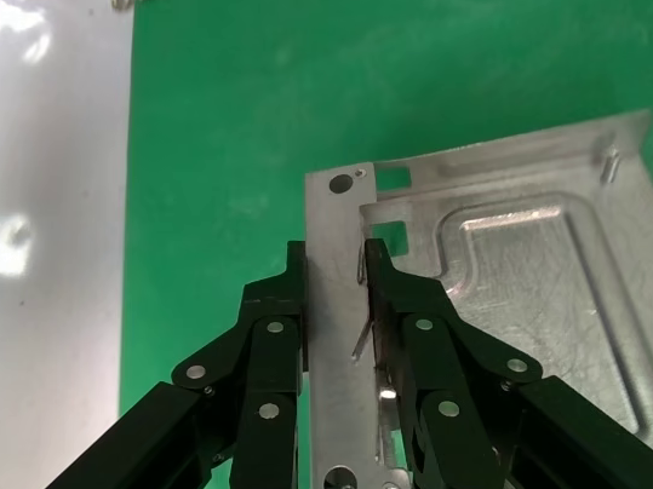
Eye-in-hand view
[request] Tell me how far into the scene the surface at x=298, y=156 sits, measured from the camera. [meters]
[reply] It's roughly 0.222 meters from the lens.
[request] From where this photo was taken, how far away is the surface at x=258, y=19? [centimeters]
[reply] Roughly 25.0 centimeters from the viewpoint.
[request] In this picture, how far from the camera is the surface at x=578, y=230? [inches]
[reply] I'd say 7.0 inches.
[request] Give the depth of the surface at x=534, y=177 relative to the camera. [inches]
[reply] Its depth is about 7.3 inches.
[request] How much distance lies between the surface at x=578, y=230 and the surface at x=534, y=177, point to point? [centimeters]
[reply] About 2.3 centimeters apart.
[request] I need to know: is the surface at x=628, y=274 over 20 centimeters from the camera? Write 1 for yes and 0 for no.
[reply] 0
